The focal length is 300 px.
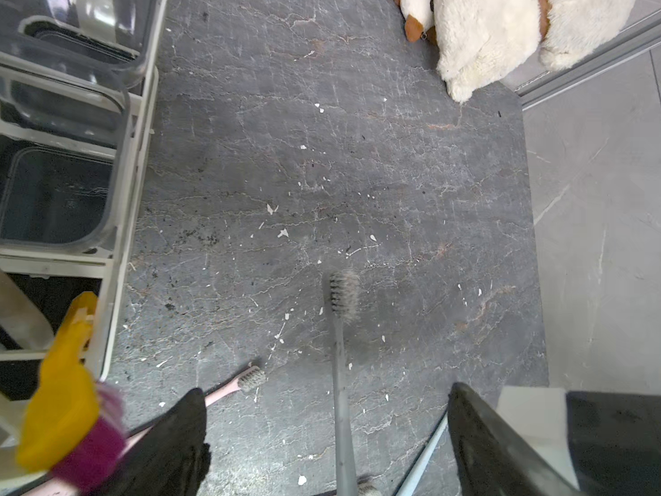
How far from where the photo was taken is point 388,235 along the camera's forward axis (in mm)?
359

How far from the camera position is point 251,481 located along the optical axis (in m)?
0.245

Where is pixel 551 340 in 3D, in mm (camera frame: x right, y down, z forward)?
(403, 157, 558)

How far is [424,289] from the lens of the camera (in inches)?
14.92

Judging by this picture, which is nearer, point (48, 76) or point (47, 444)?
point (47, 444)

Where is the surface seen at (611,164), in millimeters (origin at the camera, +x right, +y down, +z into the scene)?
(484, -136, 517)

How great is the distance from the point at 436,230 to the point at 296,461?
0.296 m

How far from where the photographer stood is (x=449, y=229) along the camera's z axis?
422 millimetres

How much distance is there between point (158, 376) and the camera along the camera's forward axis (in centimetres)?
22.1

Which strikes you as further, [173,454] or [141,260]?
[141,260]

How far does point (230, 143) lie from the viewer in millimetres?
271

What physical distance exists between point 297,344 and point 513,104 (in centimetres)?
60.0

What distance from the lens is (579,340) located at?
0.534 meters

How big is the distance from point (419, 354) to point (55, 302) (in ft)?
1.100

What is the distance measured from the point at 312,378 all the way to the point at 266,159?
199mm

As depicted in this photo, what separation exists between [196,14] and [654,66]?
687 millimetres

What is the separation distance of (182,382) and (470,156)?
475mm

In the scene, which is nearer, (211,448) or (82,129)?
(82,129)

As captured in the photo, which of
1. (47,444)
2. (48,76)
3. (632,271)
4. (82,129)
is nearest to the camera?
(47,444)

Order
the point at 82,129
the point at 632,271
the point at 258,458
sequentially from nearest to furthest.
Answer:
the point at 82,129 < the point at 258,458 < the point at 632,271

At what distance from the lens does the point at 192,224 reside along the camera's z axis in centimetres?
24.6

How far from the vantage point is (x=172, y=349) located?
0.748 ft

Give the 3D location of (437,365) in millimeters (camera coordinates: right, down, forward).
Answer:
(130, 133, 373)
